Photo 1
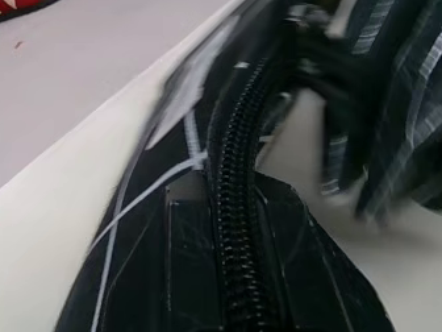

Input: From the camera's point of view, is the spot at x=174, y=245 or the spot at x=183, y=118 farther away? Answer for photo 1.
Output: the spot at x=183, y=118
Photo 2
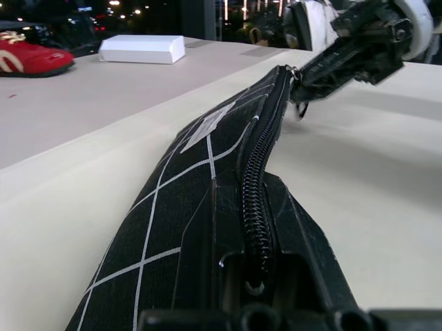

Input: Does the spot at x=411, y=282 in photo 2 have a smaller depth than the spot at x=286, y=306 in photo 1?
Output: nope
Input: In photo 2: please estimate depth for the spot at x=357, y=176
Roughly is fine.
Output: 22 cm
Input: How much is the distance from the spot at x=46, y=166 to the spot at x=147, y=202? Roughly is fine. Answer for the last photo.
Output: 16 cm
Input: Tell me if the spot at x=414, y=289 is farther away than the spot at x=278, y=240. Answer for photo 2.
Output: yep
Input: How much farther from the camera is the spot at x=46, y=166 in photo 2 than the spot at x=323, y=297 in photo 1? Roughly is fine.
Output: 19 cm
